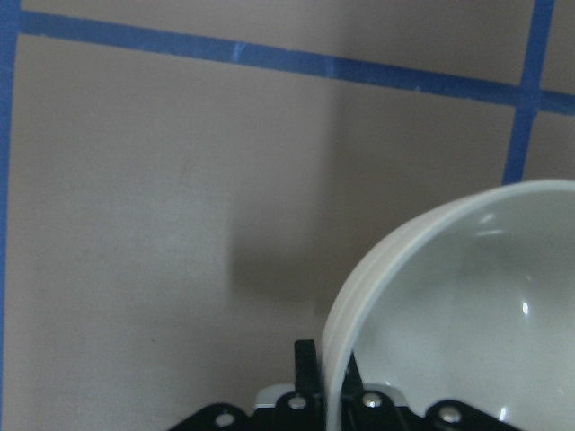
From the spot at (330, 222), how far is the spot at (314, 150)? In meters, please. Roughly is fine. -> 0.04 m
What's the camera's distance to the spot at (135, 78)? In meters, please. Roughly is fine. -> 0.20 m
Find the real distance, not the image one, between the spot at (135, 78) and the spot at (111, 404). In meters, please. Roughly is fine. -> 0.16 m
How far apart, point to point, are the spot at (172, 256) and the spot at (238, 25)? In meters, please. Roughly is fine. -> 0.12 m
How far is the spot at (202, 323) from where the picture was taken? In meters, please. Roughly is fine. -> 0.21 m
